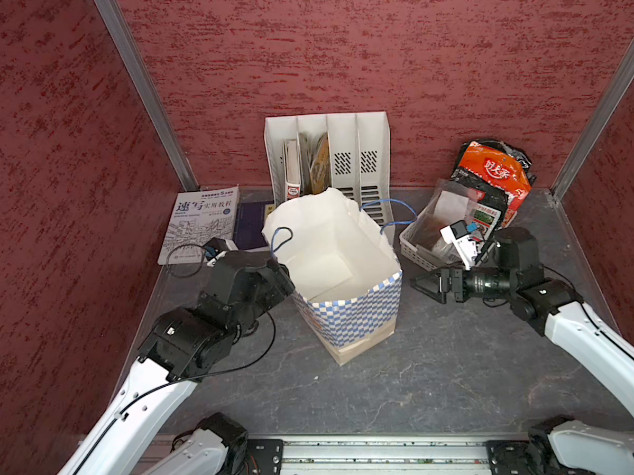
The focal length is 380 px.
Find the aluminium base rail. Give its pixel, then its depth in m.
(304, 462), 0.766 m
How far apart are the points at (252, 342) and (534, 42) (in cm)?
97.6
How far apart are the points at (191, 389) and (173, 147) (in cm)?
85.6
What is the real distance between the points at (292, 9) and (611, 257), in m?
1.015
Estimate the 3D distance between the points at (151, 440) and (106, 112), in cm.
72.3
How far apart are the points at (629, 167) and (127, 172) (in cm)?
124.4
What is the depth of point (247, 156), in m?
1.177
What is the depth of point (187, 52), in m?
0.923
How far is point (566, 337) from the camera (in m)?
0.542
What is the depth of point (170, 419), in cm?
45.3
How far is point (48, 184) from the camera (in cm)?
69.5
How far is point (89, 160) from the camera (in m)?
0.798
